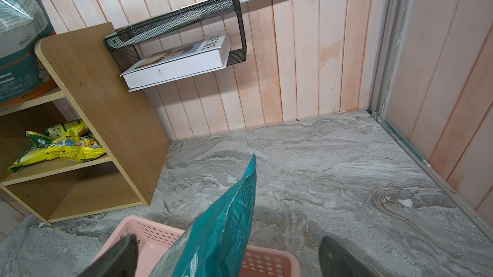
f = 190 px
### Can you tell me the distance from the gripper's fingers to the pink basket near (266, 263)? Measure in centimetres. Tell me briefly.
The pink basket near (266, 263) is 25.2 centimetres away.

